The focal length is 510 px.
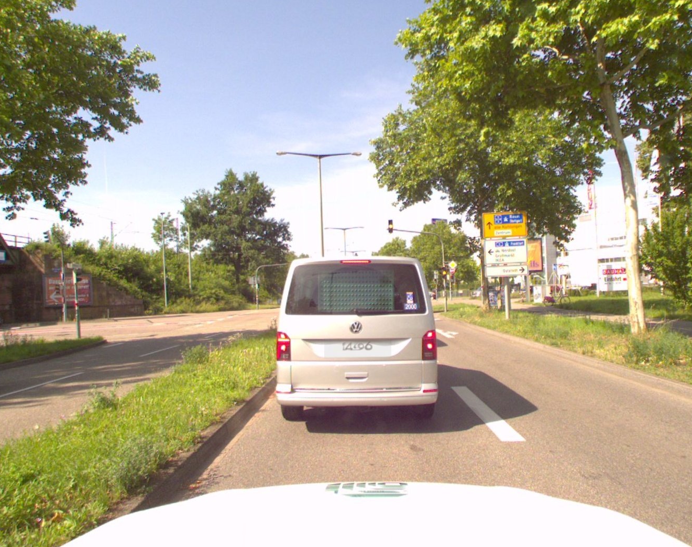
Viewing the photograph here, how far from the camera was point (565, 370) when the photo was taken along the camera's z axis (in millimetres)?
9605

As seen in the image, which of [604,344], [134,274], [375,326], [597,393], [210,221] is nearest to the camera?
[375,326]

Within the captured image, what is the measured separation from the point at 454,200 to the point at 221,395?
2040 cm

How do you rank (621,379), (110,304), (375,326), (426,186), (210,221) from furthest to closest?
(210,221)
(110,304)
(426,186)
(621,379)
(375,326)

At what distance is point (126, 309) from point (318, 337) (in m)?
48.6

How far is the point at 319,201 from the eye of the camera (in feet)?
105

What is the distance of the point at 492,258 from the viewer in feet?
76.3

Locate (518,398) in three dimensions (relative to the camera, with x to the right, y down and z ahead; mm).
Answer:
(2427, 1744, 7012)

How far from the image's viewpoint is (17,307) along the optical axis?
44808 mm

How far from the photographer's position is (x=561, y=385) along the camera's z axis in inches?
314

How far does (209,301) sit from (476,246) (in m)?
37.8

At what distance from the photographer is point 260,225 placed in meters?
78.6

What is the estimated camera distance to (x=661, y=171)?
15.1 meters

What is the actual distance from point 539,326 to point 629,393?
425 inches

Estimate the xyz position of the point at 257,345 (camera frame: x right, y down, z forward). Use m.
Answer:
(-2.06, 1.66, 11.92)

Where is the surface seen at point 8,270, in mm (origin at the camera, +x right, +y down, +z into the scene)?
(-29299, -185, 45042)

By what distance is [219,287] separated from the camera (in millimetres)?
66977

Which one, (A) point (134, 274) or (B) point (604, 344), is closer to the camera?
(B) point (604, 344)

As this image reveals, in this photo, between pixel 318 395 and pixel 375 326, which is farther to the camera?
pixel 375 326

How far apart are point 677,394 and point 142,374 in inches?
379

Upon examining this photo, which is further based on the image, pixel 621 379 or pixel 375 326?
pixel 621 379

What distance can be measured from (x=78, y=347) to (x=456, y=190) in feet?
58.5

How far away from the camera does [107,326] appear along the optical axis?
3504 centimetres
